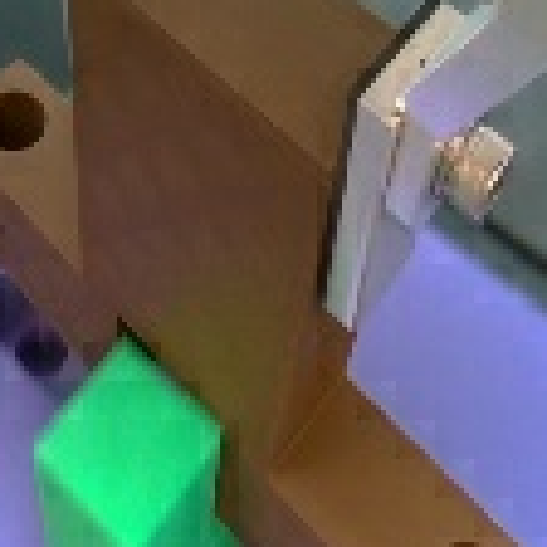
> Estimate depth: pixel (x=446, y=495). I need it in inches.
Depth: 6.9 inches.
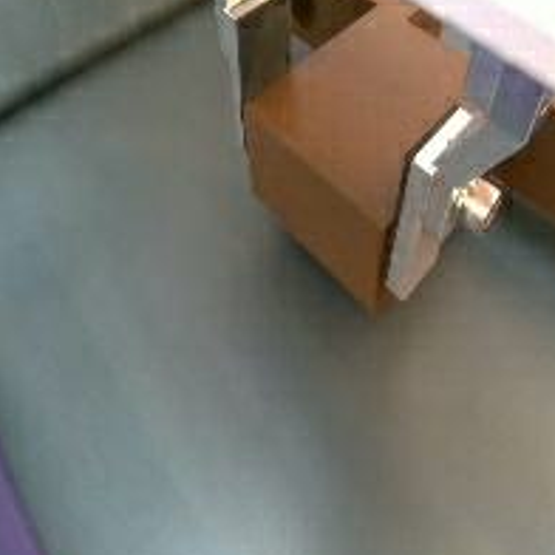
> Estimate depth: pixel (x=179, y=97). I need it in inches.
Depth: 8.8 inches.
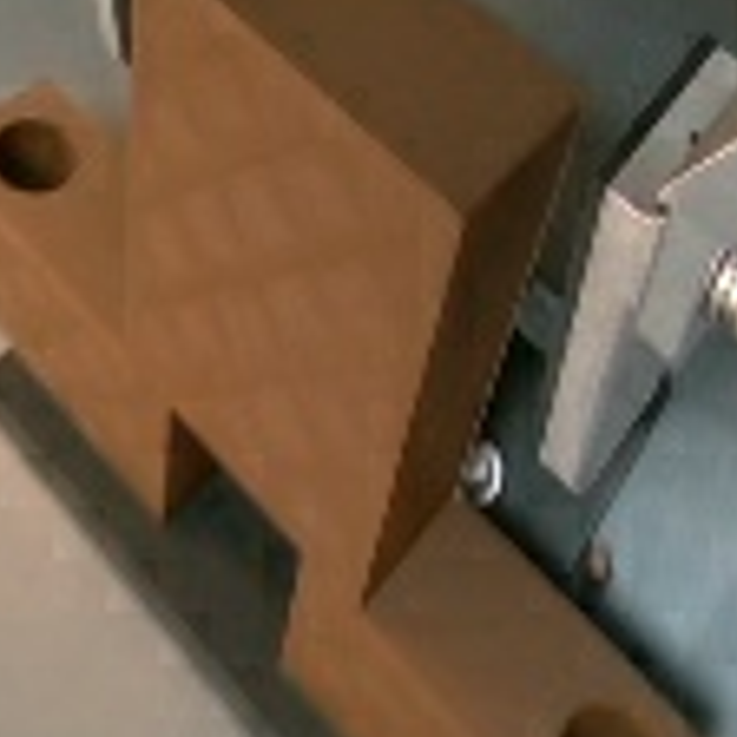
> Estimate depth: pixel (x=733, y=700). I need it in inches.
Depth: 8.0 inches.
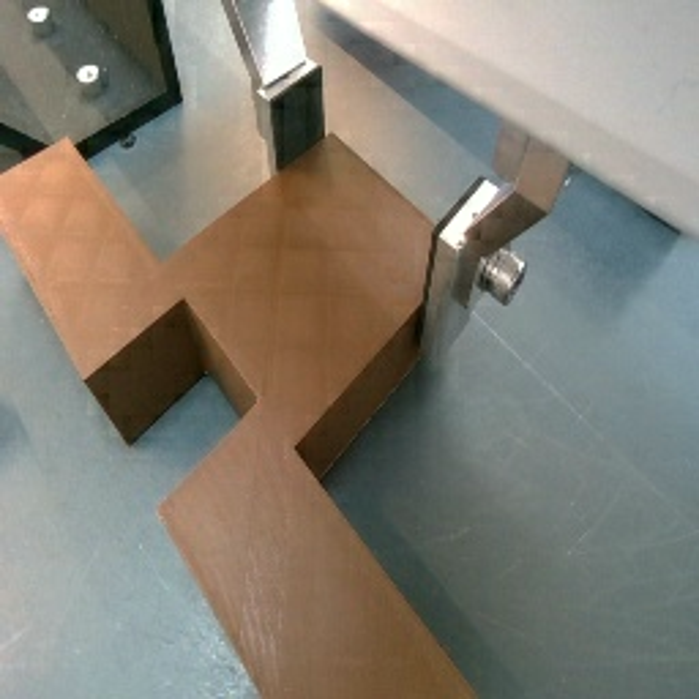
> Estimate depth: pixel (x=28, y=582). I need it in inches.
Depth: 4.6 inches.
